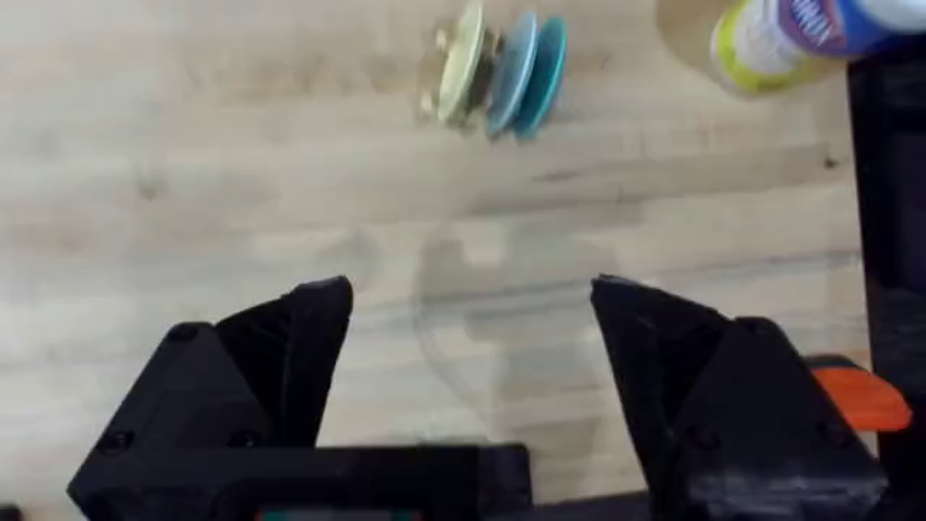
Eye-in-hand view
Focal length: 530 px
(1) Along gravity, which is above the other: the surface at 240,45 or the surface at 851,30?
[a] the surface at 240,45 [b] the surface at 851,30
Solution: b
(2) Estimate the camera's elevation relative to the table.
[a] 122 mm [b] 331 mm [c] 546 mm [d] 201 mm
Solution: c
